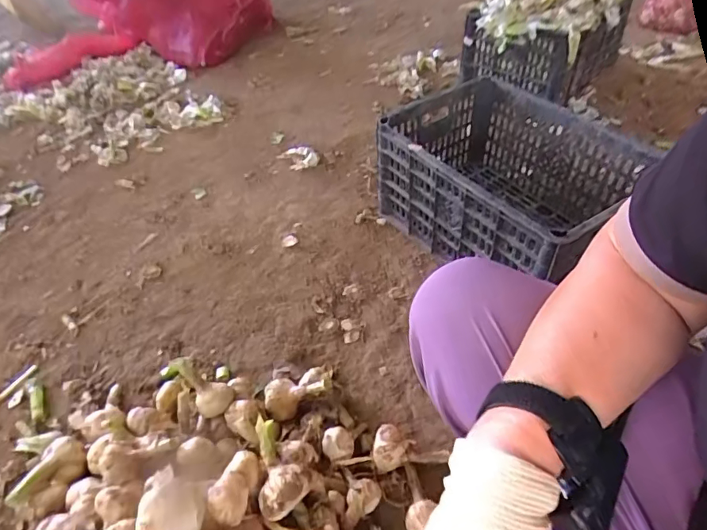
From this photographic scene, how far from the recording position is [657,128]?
1162 millimetres

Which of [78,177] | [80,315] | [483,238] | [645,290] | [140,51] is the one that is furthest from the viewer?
[140,51]

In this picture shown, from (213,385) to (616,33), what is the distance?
1415mm

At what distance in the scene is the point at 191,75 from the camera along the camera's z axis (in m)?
1.436

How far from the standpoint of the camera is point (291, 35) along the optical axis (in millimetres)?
1841

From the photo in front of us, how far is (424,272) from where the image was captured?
89.3 centimetres

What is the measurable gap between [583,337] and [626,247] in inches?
2.81

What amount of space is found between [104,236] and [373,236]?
0.579m

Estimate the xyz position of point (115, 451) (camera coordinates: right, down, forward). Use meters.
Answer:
(-0.298, 0.233, 0.586)

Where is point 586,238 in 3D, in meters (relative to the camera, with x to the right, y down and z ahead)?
(0.322, -0.037, 0.647)

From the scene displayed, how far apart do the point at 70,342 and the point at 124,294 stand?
121 millimetres

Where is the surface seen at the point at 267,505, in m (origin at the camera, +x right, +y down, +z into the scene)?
(-0.085, 0.236, 0.461)

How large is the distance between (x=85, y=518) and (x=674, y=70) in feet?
5.637

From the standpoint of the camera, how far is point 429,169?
79.0 centimetres

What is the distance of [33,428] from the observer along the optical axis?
690mm

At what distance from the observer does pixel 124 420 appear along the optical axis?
0.644 metres

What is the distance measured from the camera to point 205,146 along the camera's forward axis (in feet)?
3.931

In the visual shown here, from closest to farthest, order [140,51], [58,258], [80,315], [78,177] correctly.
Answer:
[80,315] < [58,258] < [78,177] < [140,51]

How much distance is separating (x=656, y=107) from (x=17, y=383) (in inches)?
60.51

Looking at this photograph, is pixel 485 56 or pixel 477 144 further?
pixel 485 56

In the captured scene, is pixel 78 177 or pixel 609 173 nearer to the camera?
pixel 609 173

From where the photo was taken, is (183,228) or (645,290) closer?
(645,290)

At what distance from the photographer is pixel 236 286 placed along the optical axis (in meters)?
0.889
